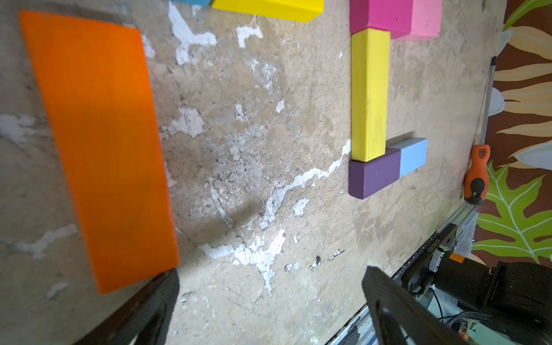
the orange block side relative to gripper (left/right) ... Left
